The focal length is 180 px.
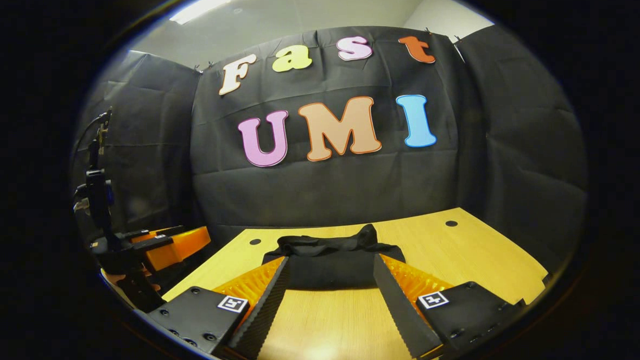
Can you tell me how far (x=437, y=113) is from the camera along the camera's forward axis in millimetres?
764

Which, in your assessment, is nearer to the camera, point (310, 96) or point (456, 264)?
point (456, 264)

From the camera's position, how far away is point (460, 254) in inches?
14.47

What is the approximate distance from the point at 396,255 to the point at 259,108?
1036 millimetres

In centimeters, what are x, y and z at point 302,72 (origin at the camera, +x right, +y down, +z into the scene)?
(-10.4, -70.9, 86.3)

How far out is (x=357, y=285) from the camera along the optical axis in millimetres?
350

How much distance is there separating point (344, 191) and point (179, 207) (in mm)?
1023

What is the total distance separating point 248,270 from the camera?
1.519ft

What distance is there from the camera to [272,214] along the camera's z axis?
3.118ft

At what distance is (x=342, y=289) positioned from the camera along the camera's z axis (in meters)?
0.35

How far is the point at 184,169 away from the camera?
957mm

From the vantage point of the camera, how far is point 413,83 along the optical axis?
2.546 ft

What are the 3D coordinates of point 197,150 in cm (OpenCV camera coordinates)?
(-83.5, -25.4, 100.9)

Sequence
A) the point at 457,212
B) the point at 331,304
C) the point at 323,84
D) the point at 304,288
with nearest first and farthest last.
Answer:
1. the point at 331,304
2. the point at 304,288
3. the point at 457,212
4. the point at 323,84

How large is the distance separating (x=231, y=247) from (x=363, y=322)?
2.021 ft

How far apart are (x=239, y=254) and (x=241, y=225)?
1.497 feet

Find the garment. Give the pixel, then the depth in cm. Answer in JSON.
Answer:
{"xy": [332, 265], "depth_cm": 44.3}

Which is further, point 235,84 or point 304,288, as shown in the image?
point 235,84
